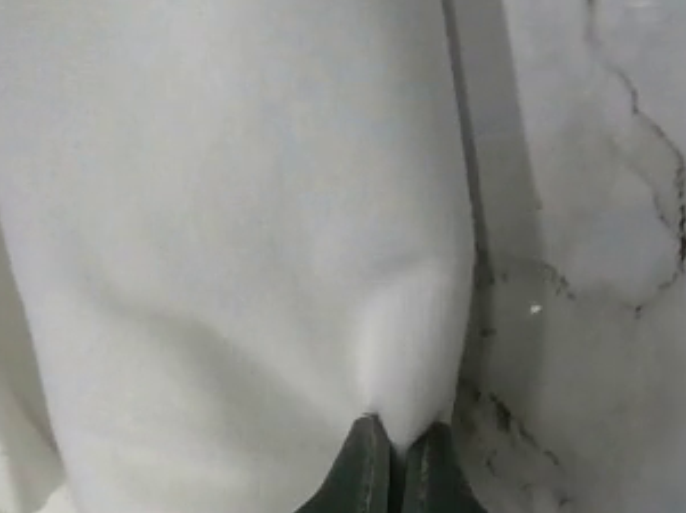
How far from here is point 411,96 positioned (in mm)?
141

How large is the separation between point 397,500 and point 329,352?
5.1 centimetres

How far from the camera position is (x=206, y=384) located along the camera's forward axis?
17.0cm

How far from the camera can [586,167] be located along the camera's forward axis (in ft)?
0.463

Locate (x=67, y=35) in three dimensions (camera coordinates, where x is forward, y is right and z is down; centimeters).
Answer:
(17.3, -5.0, -4.0)

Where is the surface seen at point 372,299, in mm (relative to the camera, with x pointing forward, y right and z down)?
(148, 5, 7)

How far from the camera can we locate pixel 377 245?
14.8cm

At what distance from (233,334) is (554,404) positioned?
0.197ft

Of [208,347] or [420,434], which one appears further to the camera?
[208,347]

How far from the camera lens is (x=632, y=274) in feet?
0.461

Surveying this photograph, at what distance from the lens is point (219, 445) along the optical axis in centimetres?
16.9

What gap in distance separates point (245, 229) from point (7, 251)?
0.057 metres

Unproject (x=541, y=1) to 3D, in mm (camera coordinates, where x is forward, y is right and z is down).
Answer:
(140, 31, -40)

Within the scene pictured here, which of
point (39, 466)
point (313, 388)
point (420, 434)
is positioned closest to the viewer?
point (420, 434)

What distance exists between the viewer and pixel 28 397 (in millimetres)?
194

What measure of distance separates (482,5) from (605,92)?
0.080 ft

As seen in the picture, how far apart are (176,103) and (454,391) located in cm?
7.0

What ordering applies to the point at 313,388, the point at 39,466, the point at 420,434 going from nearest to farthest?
the point at 420,434 < the point at 313,388 < the point at 39,466

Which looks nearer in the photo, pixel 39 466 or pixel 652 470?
pixel 652 470

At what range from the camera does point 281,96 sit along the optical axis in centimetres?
15.0

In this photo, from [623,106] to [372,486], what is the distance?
0.232 feet

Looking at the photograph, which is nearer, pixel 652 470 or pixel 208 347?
pixel 652 470

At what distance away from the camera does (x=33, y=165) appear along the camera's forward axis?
0.182 m
